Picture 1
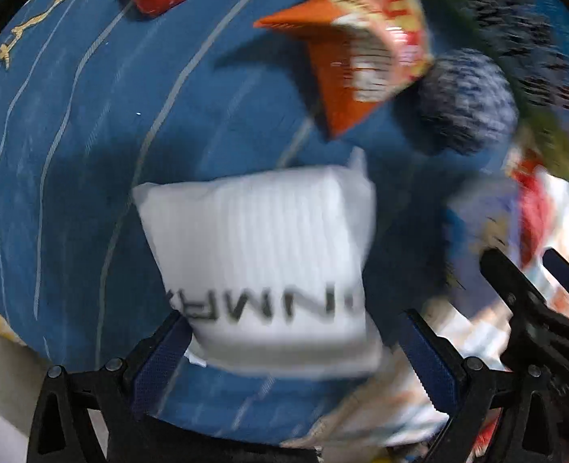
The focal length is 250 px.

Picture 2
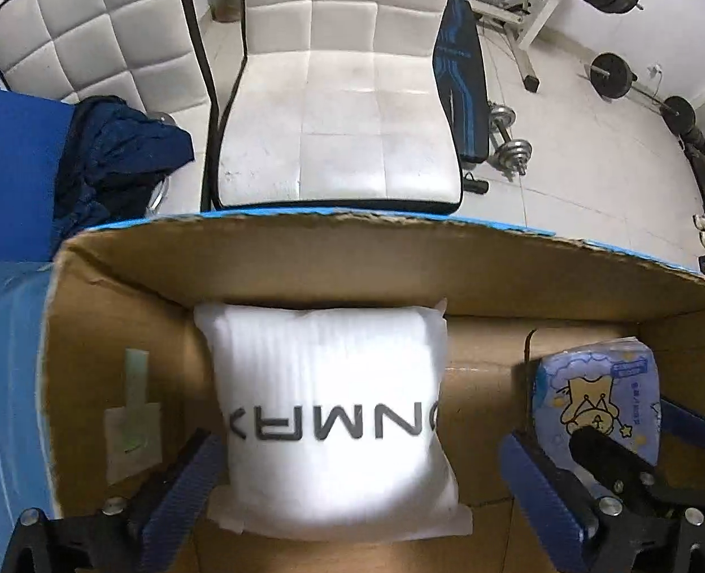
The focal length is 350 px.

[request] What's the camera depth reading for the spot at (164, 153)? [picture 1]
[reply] About 8.8 centimetres
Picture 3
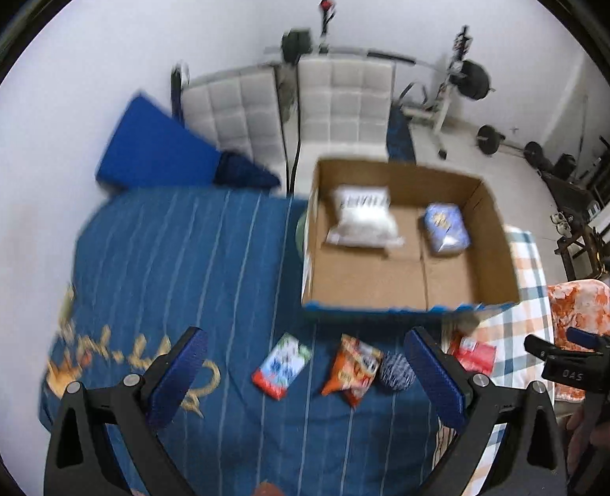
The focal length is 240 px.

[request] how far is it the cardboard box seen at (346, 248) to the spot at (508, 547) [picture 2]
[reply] About 22.4 centimetres
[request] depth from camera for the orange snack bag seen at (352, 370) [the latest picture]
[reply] About 30.9 centimetres
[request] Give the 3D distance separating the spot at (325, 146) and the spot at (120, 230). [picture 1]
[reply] About 9.6 centimetres
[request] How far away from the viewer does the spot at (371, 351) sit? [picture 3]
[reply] About 33.2 centimetres
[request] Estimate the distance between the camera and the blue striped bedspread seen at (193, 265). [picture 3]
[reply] About 43.0 centimetres
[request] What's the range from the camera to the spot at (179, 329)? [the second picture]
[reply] About 17.0 centimetres
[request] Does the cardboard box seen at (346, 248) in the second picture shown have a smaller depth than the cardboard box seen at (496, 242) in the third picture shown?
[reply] Yes
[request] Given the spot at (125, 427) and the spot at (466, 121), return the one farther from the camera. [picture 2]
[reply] The spot at (466, 121)
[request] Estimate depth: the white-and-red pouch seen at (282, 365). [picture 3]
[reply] About 33.6 centimetres
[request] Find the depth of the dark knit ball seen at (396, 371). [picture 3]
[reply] About 30.5 centimetres
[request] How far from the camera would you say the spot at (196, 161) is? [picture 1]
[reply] About 9.0 centimetres
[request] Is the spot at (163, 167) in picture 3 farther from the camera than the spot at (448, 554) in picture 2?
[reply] Yes
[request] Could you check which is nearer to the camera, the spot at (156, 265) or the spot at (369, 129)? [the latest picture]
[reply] The spot at (156, 265)
